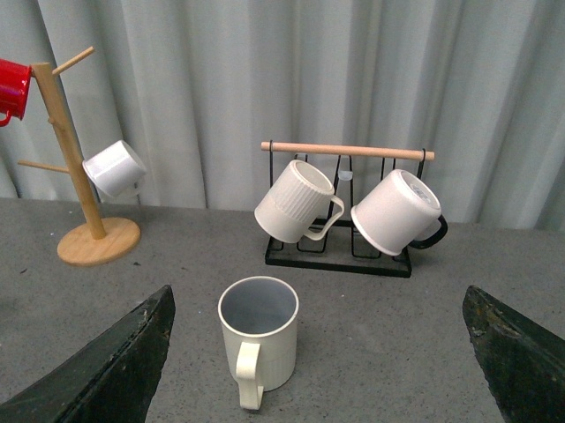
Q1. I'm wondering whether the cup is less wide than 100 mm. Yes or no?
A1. Yes.

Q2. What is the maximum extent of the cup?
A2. 121 mm.

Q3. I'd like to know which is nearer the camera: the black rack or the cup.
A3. The cup.

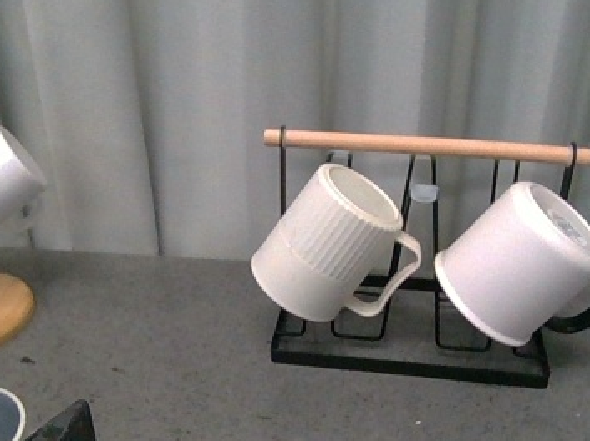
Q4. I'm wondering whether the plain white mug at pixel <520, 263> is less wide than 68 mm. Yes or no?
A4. No.

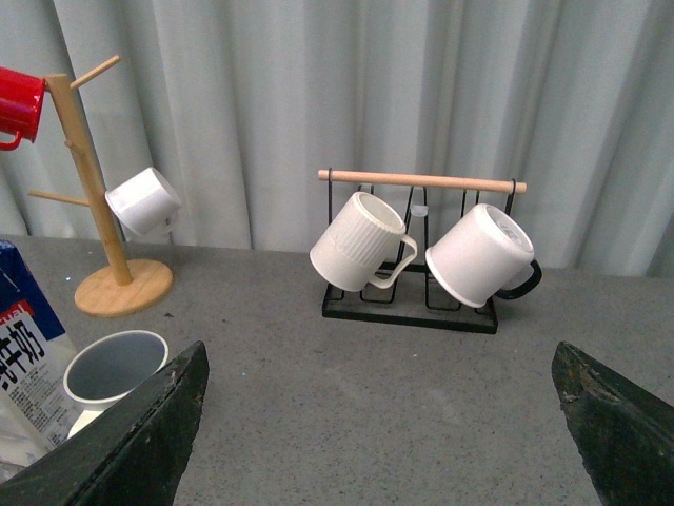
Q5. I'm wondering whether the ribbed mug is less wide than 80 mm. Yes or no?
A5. No.

